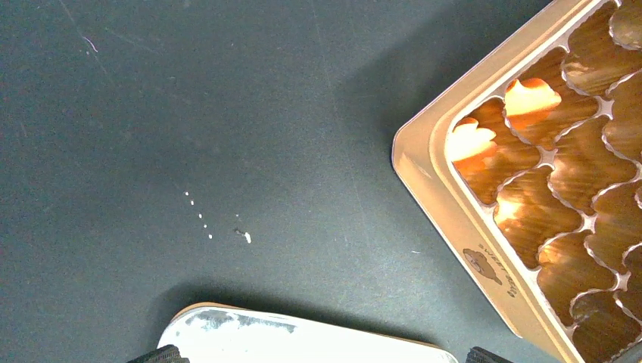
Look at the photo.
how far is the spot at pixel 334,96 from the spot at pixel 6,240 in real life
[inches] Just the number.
7.2

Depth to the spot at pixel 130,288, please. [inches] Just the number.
6.9

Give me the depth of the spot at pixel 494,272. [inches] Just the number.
7.3

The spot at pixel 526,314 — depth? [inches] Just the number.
7.4

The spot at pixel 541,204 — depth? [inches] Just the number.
7.1

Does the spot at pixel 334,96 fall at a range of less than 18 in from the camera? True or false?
True

